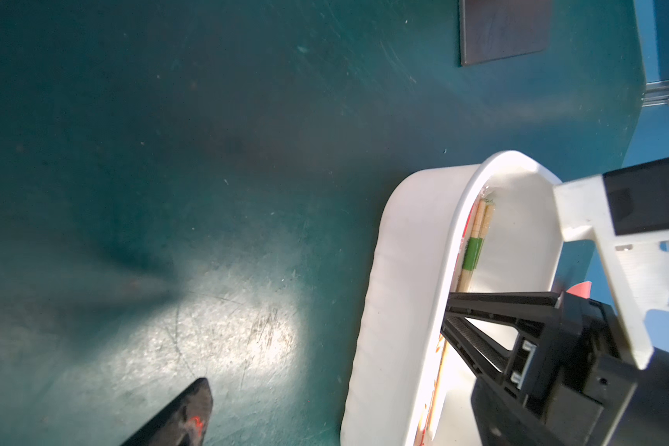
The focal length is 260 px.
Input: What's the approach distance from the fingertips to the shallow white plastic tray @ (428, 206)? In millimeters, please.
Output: 61 millimeters
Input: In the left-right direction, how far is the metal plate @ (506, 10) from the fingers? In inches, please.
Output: 5 inches right
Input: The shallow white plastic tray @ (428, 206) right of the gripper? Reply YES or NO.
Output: YES
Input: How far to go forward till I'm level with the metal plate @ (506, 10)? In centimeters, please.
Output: 19 centimeters
